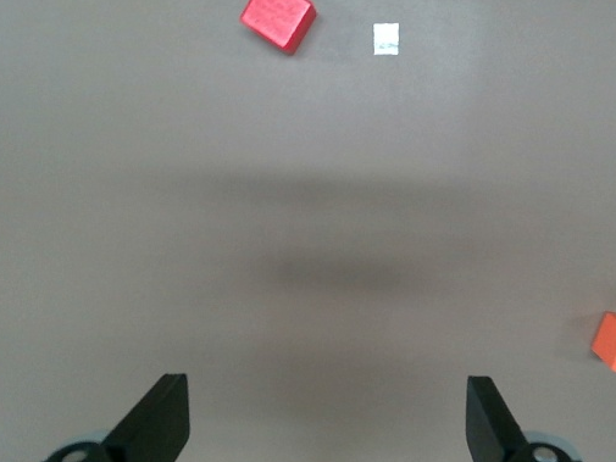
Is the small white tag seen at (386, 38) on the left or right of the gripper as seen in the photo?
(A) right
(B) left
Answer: (A)
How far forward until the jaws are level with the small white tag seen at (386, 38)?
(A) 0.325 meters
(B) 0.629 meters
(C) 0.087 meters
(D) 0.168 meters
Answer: (A)
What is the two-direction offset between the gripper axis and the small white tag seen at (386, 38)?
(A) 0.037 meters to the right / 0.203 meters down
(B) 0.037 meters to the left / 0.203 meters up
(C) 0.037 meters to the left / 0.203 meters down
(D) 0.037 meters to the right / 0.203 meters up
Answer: (D)
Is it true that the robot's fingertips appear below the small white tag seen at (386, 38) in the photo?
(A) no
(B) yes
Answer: (B)
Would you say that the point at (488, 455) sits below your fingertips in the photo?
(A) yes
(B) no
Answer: (A)
